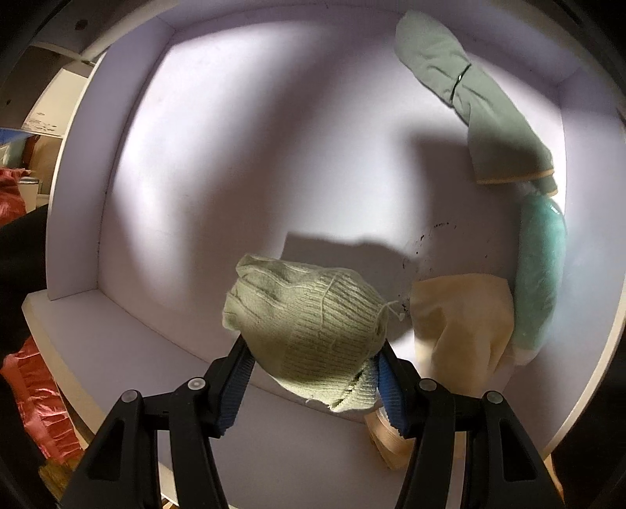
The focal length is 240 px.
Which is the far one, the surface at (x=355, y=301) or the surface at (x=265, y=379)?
Comparing how far the surface at (x=355, y=301) and the surface at (x=265, y=379) are from the camera, the farther is the surface at (x=265, y=379).

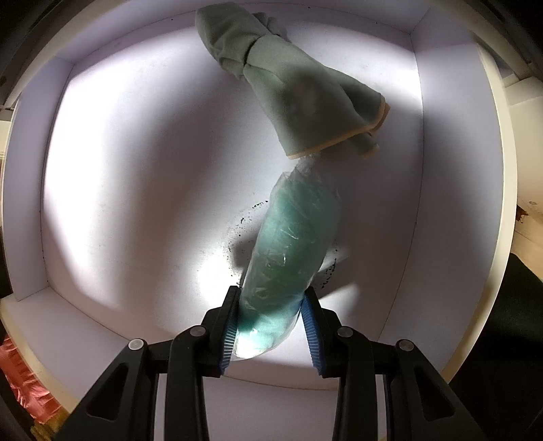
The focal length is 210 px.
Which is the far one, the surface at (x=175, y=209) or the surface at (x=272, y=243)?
Comparing how far the surface at (x=175, y=209) and the surface at (x=272, y=243) are from the camera, the farther is the surface at (x=175, y=209).

